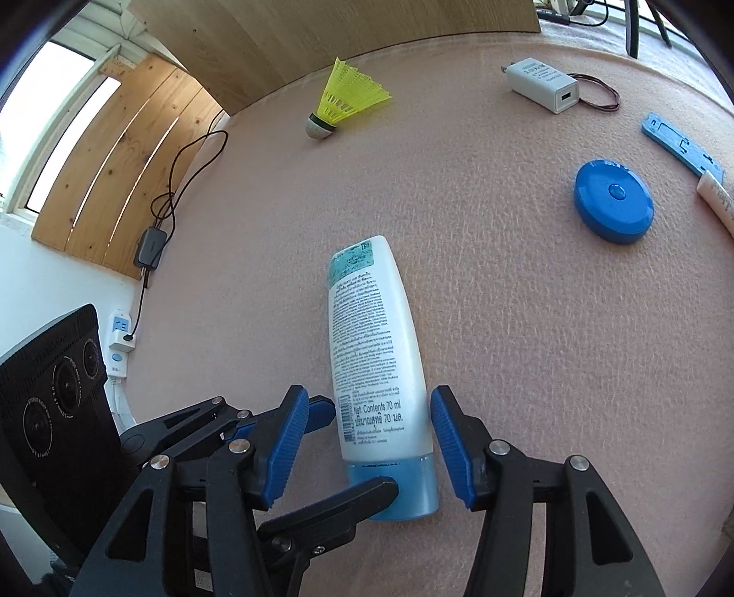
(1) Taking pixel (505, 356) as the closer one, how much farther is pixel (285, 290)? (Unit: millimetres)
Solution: 77 mm
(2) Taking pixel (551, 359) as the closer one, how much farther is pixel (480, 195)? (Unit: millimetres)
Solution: 34 mm
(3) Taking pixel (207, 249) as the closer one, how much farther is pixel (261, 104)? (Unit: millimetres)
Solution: 72 mm
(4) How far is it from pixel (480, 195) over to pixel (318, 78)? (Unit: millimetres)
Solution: 327 mm
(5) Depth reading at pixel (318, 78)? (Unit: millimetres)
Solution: 284 mm
